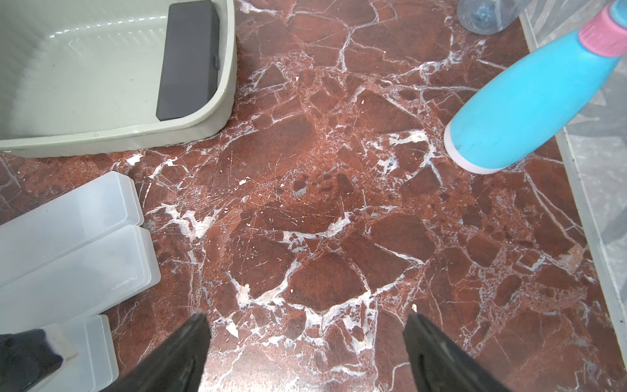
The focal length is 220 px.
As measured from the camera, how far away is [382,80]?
321 mm

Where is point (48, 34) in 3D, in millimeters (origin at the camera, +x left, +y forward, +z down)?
(421, 357, -246)

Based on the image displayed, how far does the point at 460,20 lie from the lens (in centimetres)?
33.8

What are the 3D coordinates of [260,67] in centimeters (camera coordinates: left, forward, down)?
(7.1, 33.6, -18.4)

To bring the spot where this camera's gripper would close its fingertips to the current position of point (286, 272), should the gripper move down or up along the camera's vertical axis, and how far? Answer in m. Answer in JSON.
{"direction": "down", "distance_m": 0.031}

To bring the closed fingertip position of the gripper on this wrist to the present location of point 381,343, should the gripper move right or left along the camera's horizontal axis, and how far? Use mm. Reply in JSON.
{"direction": "right", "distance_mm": 78}

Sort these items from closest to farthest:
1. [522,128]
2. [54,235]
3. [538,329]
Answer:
1. [522,128]
2. [538,329]
3. [54,235]

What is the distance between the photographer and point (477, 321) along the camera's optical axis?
23.3cm

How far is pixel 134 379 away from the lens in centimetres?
6.1

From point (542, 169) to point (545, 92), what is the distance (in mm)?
142

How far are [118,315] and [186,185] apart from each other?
15.6 centimetres

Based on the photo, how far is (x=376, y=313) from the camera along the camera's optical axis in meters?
0.24

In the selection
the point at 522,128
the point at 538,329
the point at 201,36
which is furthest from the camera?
the point at 201,36

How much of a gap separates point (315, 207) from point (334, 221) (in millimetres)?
29

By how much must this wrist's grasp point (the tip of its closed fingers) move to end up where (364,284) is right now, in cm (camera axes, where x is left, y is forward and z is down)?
(-6.4, 15.3, 4.1)

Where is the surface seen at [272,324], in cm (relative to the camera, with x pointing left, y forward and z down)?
(3.8, 24.0, 13.0)

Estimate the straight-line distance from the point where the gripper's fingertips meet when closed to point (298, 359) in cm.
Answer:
17.3

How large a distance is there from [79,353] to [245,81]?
0.35m

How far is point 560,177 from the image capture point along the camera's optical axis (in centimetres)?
27.2

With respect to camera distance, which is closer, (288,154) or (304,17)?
(288,154)

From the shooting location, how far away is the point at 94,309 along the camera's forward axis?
231 mm

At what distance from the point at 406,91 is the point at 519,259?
0.783 feet

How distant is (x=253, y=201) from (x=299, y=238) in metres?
0.07

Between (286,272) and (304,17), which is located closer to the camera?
(286,272)

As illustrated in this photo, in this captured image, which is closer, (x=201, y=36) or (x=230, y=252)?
(x=230, y=252)

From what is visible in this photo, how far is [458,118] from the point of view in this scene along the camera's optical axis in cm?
26.3

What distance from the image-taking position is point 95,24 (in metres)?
0.36
